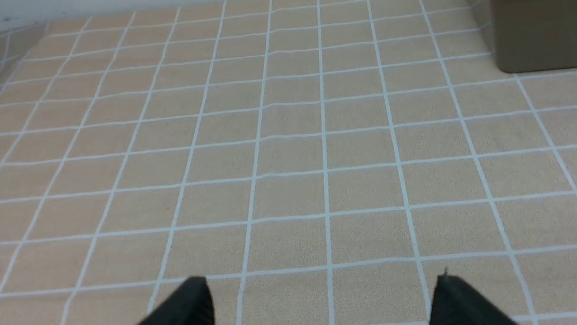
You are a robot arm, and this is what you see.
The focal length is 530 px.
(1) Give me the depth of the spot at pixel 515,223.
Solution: About 29 centimetres from the camera.
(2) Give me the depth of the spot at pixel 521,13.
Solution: About 35 centimetres from the camera.
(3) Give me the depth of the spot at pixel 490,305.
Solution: About 10 centimetres from the camera.
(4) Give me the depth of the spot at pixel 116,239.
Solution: About 32 centimetres from the camera.
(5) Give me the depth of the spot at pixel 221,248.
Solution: About 31 centimetres from the camera.
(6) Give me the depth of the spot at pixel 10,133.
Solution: About 43 centimetres from the camera.
